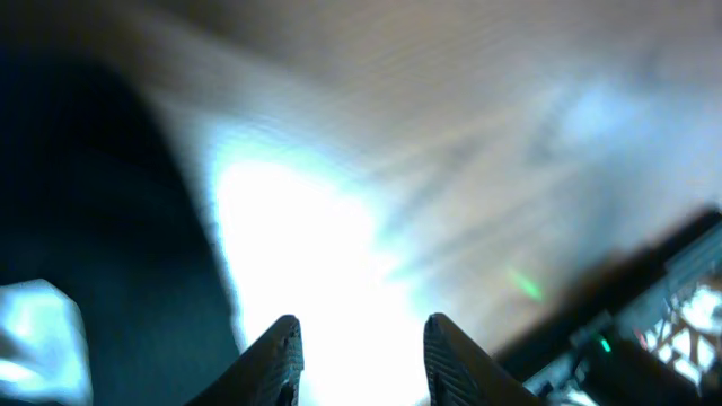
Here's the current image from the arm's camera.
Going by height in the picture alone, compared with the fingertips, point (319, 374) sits lower.
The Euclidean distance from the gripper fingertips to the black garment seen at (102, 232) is 114 mm.
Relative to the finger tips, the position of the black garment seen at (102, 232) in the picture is higher.
